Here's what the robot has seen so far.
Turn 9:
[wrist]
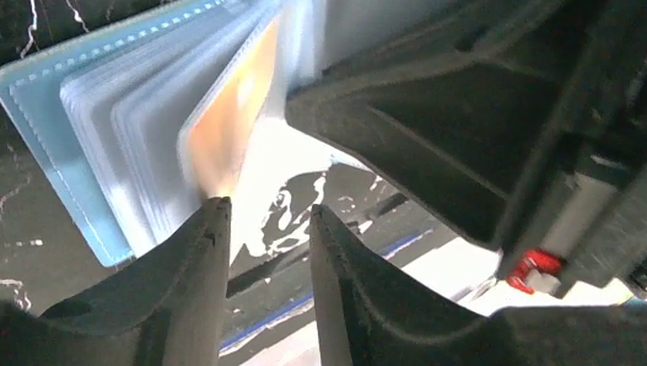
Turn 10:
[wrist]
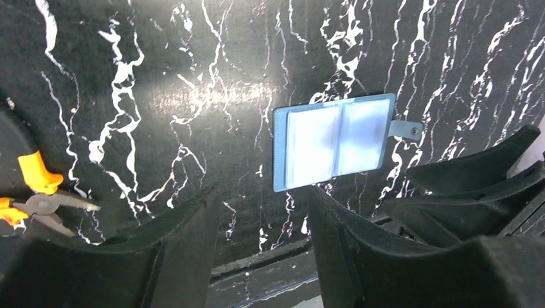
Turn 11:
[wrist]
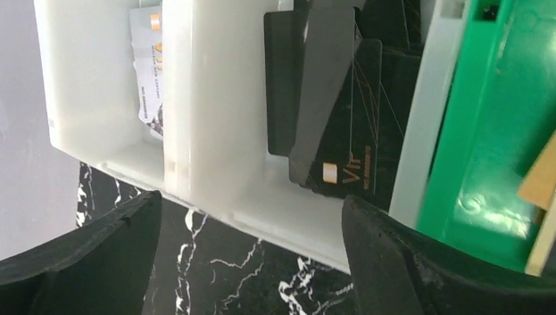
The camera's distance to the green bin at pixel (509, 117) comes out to 184 mm.
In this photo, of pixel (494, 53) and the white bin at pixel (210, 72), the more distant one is the white bin at pixel (210, 72).
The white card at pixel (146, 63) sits 287 mm from the camera.
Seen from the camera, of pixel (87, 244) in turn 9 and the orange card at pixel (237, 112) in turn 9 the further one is pixel (87, 244) in turn 9.
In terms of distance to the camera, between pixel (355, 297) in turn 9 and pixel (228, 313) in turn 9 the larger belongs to pixel (228, 313) in turn 9.
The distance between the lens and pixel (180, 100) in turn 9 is 140 mm.
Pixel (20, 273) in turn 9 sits 172 mm from the camera.
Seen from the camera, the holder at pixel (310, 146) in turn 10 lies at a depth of 316 mm.
